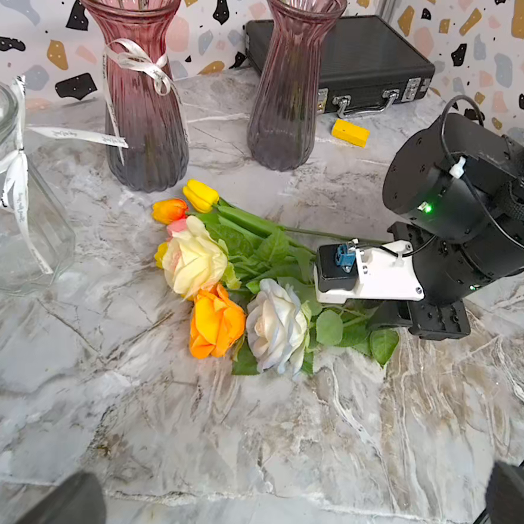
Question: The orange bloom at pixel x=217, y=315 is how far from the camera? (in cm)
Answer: 39.9

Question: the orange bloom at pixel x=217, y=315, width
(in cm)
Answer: 5.1

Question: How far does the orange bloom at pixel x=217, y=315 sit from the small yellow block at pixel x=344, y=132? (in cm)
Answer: 39.1

